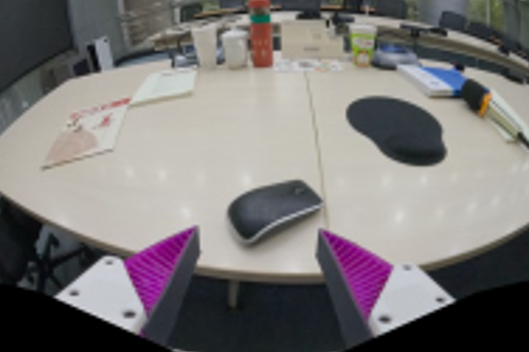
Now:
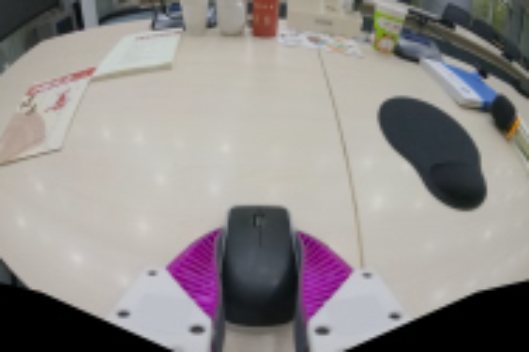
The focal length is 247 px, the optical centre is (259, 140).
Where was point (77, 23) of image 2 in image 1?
[93, 66]
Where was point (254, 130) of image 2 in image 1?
[253, 127]
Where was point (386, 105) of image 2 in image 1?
[355, 103]
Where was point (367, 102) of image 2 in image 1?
[339, 104]
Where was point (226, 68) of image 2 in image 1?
[233, 92]
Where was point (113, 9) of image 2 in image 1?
[127, 52]
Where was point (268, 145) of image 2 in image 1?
[262, 134]
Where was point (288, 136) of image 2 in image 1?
[276, 129]
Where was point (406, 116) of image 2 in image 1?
[371, 109]
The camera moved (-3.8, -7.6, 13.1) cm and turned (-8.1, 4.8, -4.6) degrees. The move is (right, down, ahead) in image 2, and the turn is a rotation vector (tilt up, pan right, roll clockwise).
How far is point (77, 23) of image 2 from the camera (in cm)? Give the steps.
Same point in image 1: (93, 66)
Lens distortion: too large to triangulate
Depth ≈ 297.4 cm
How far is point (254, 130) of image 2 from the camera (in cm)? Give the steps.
Same point in image 1: (253, 127)
Lens distortion: small
With the camera's turn undone = (253, 127) rotated by (8.1, -4.8, 4.6) degrees = (234, 90)
Shift in y = 90 − 130 = -40 px
Pixels from centre = 90 − 140 = -50 px
Depth = (focal length × move down − pixels from centre × move ahead) / shift = (247 × (-7.6) − (-50) × 13.1) / (-40) = (-1877.2 − (-655)) / (-40) = -1222.2 / (-40) = 30.6 cm
